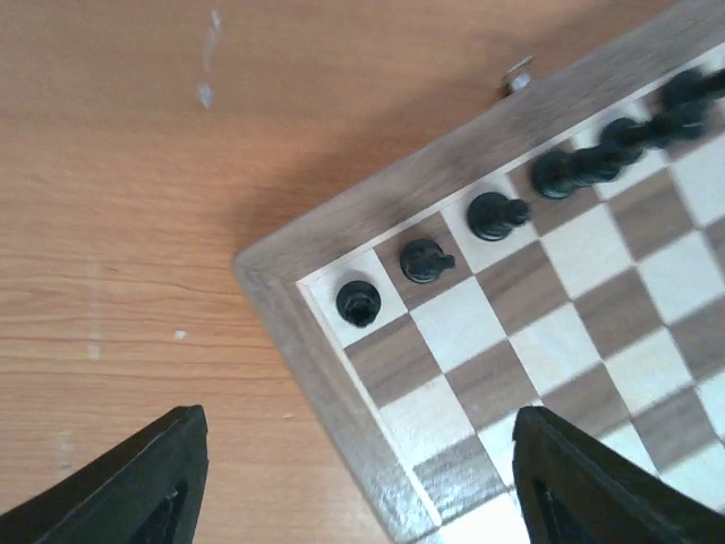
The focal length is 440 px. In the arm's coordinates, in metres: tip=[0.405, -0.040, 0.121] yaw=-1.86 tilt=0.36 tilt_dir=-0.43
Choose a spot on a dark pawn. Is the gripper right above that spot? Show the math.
Dark pawn: pixel (424, 261)
Where the gripper would land: (350, 343)
Error right in the picture ≈ 0.026 m
Error up in the picture ≈ 0.035 m
Picture right, in the arm's axes = (cos(yaw), sin(yaw)) = (cos(-1.86), sin(-1.86)) = (-0.285, -0.958)
Picture up, in the arm's axes = (-sin(yaw), cos(yaw)) = (0.958, -0.285)
Move = error right × picture right + error up × picture up = 0.026 × (-0.285, -0.958) + 0.035 × (0.958, -0.285) = (0.026, -0.035) m
Target = tip + move = (0.405, -0.040) + (0.026, -0.035) = (0.431, -0.075) m
Length of the move = √(0.026² + (-0.035)²) = 0.044 m
Lined up (within 0.02 m)? 0.044 ≥ 0.02, so no
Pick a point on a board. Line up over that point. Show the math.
Board: pixel (587, 316)
Where the gripper would land: (350, 343)
Error right in the picture ≈ 0.099 m
Error up in the picture ≈ 0.011 m
Picture right, in the arm's axes = (cos(yaw), sin(yaw)) = (cos(-1.86), sin(-1.86)) = (-0.285, -0.958)
Picture up, in the arm's axes = (-sin(yaw), cos(yaw)) = (0.958, -0.285)
Move = error right × picture right + error up × picture up = 0.099 × (-0.285, -0.958) + 0.011 × (0.958, -0.285) = (-0.018, -0.098) m
Target = tip + move = (0.405, -0.040) + (-0.018, -0.098) = (0.387, -0.138) m
Length of the move = √((-0.018)² + (-0.098)²) = 0.100 m
Lined up before moving (within 0.02 m)? 0.100 ≥ 0.02, so no
